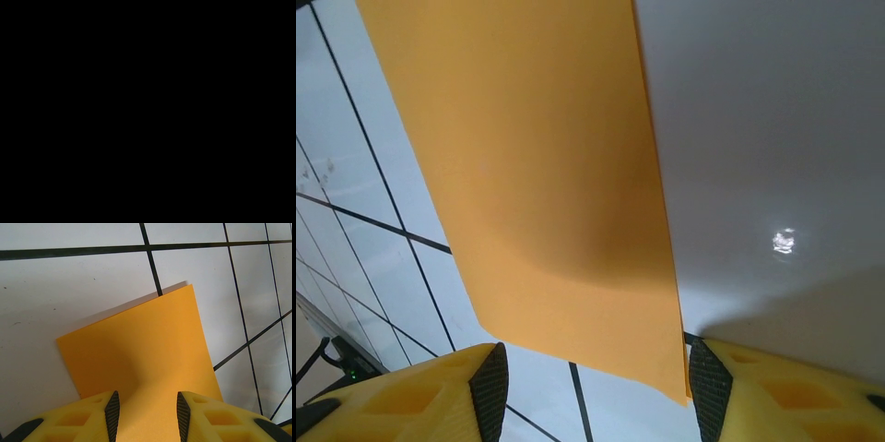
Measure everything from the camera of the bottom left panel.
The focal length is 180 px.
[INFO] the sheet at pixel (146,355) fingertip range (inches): 1.0
